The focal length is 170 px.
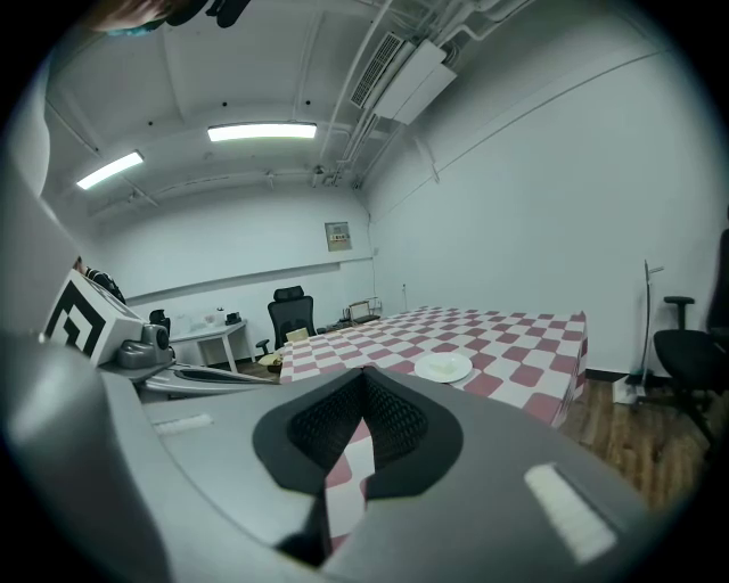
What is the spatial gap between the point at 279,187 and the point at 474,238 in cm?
320.8

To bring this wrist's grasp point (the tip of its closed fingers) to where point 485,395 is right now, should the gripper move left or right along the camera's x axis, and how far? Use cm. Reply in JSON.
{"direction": "right", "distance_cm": 25.4}

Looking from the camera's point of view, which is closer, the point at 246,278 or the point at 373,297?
the point at 246,278

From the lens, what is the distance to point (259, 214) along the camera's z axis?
2.59 metres

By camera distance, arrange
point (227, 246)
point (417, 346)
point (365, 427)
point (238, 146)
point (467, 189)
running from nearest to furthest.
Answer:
point (365, 427)
point (417, 346)
point (467, 189)
point (238, 146)
point (227, 246)

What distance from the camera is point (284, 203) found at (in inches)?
108.53

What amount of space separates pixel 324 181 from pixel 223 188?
1.87 meters

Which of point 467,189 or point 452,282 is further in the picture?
point 452,282

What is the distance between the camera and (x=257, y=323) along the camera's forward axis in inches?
103.26

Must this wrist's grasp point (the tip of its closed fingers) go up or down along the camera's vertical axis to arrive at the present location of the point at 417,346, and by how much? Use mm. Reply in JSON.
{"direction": "down", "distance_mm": 172}

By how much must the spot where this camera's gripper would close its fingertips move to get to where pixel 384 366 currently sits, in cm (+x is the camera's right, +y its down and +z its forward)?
(6.8, 19.6, 40.1)

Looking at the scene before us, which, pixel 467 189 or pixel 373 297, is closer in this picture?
pixel 467 189

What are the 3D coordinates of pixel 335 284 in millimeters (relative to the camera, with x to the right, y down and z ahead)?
(-540, -45, 3136)

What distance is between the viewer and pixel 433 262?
2096mm

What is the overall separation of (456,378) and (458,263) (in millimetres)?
1694

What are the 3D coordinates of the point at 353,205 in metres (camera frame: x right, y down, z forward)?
(-0.223, -1.628, 3.265)

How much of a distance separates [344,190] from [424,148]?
1.85 m

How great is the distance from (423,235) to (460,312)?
1519 mm

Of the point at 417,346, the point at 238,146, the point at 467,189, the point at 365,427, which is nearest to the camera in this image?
the point at 365,427

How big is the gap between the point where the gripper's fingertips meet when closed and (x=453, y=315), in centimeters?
92.7

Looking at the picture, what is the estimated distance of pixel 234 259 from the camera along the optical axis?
243.7cm

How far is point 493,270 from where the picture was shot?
140.5cm

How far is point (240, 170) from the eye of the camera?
212.1cm

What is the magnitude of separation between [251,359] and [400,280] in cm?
289.2

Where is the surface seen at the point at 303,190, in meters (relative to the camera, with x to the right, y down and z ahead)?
(-1.147, -1.798, 2.890)

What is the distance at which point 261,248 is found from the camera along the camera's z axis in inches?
102.95

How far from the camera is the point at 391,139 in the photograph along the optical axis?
2.10 m
